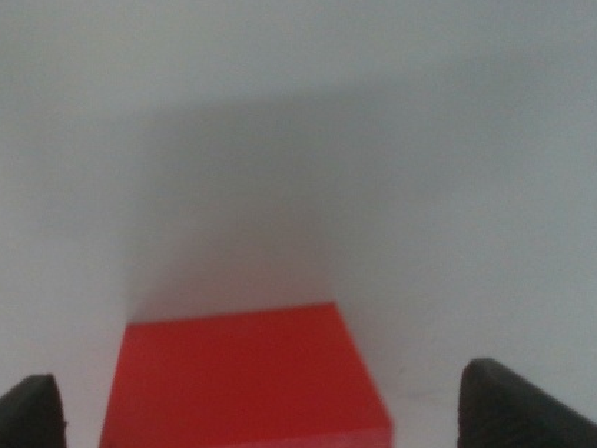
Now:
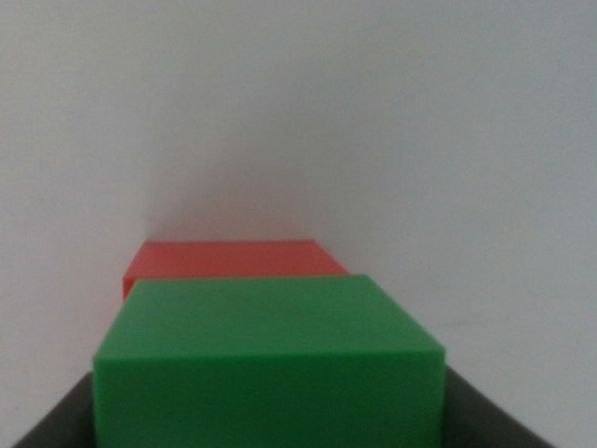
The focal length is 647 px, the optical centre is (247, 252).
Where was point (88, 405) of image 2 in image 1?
on the gripper
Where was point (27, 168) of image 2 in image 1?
out of view
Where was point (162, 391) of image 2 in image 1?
moved
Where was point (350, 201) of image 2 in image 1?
[377, 249]
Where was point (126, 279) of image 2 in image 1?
[108, 392]
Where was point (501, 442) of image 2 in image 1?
on the gripper
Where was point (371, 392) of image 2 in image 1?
moved
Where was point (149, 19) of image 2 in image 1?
[105, 44]
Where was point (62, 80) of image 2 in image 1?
out of view
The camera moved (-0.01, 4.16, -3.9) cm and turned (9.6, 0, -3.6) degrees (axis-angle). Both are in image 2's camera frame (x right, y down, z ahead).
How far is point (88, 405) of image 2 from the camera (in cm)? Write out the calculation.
Same point in image 1: it moves with the camera, so can't triangulate
Depth ≈ 9.8 cm
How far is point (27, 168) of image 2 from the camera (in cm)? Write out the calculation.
Same point in image 1: out of view, so can't triangulate
Depth ≈ 17.3 cm
